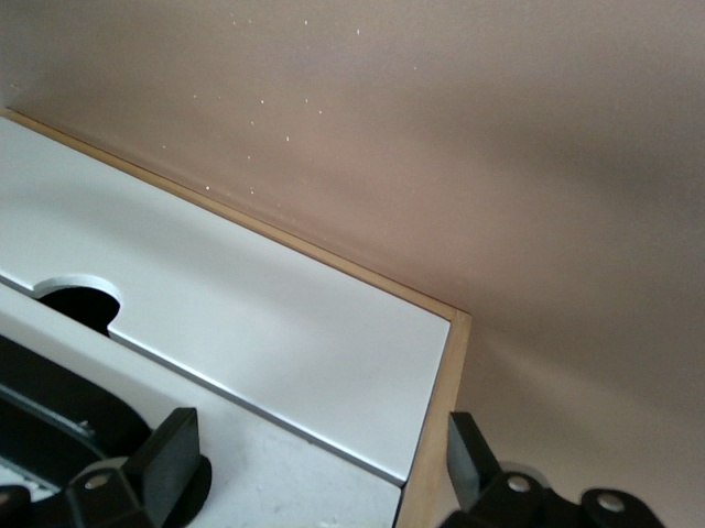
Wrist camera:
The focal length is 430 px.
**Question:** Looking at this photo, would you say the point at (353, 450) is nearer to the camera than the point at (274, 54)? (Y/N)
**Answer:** Y

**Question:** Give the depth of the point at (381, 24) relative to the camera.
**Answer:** 17.9 cm

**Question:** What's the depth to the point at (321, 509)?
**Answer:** 14.7 cm

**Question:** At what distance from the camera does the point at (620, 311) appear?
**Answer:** 21.3 cm

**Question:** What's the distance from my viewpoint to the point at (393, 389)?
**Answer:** 19.0 cm

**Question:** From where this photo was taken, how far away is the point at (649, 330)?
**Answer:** 21.4 cm

